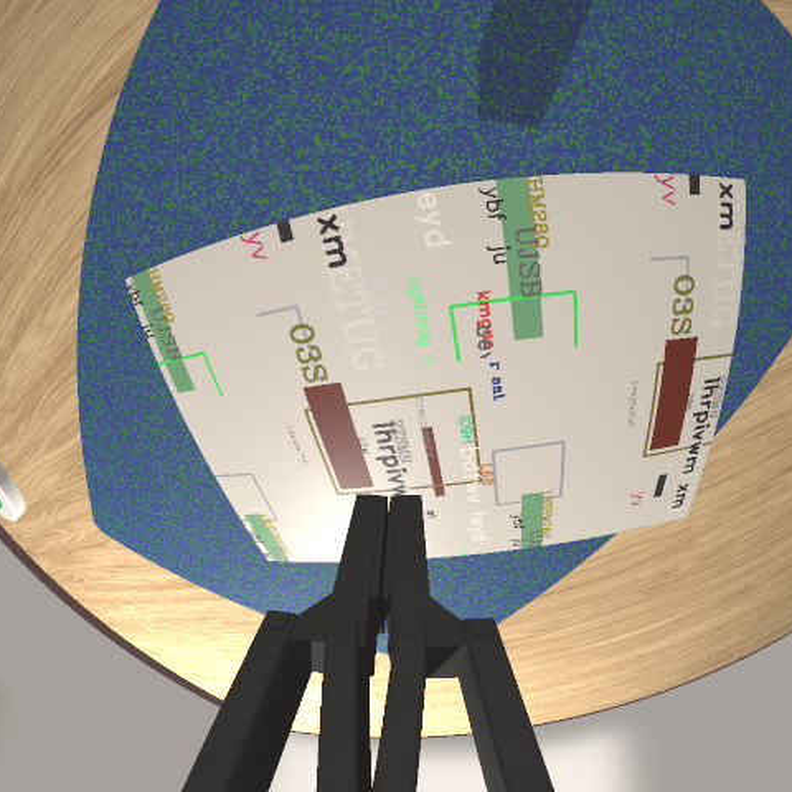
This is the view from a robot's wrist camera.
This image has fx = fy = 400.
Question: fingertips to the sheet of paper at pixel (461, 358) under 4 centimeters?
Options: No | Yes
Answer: No

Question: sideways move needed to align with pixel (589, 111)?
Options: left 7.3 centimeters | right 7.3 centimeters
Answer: right 7.3 centimeters

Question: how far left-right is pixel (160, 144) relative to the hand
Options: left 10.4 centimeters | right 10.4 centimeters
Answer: left 10.4 centimeters

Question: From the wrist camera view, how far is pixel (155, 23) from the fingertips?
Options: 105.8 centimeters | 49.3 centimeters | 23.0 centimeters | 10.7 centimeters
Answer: 23.0 centimeters

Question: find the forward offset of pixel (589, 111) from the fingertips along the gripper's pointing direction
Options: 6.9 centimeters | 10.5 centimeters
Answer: 6.9 centimeters

